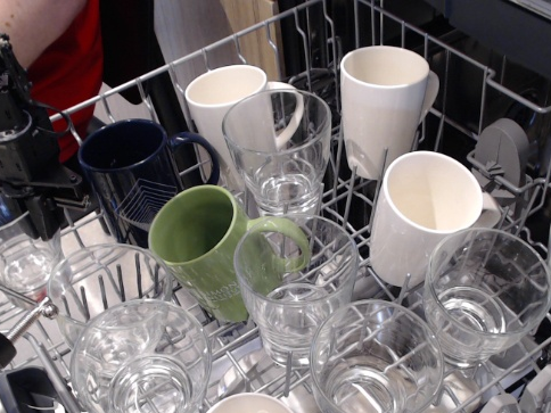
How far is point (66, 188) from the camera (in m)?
0.570
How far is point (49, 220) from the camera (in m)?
0.613
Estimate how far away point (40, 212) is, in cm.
58.7
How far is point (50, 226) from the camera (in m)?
0.618
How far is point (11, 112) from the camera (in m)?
0.527
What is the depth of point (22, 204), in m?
0.602
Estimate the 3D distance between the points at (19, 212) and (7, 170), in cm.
4.6
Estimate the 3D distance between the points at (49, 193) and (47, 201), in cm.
0.7
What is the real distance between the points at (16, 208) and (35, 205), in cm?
2.7
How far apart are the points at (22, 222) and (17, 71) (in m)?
0.147
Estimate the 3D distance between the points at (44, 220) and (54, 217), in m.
0.024
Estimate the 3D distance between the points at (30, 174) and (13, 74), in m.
0.091
